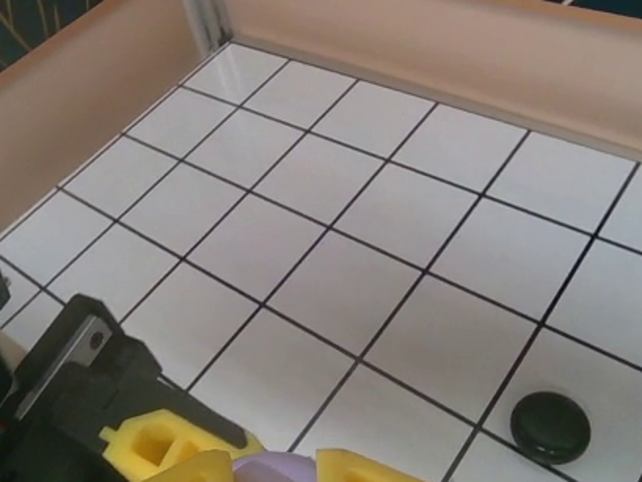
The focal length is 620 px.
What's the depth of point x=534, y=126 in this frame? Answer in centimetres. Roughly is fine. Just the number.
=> 63
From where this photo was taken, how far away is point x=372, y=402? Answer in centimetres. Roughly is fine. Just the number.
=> 46
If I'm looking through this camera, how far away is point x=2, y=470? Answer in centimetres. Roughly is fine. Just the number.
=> 16
